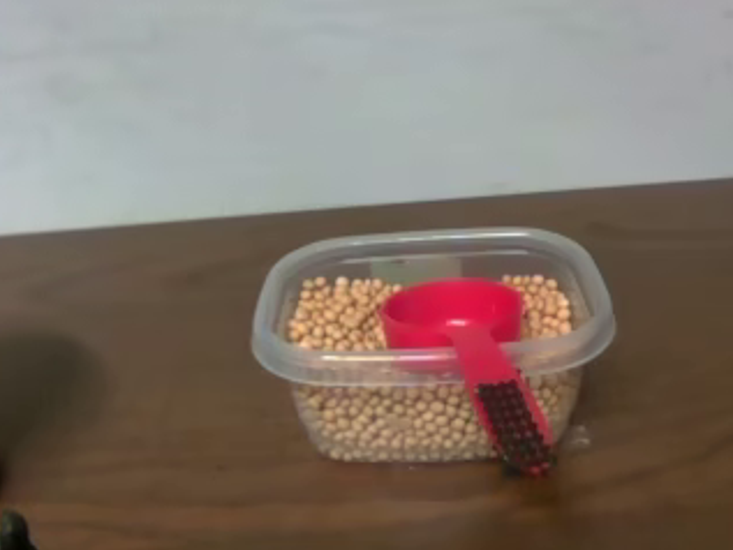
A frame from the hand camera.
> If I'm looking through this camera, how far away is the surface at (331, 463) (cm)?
35.6 centimeters
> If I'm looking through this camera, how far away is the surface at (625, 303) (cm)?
45.8 centimeters
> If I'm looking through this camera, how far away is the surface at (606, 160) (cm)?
60.6 centimeters
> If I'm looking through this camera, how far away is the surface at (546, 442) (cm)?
23.9 centimeters
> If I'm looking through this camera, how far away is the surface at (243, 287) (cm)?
51.9 centimeters
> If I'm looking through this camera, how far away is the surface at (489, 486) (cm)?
33.2 centimeters
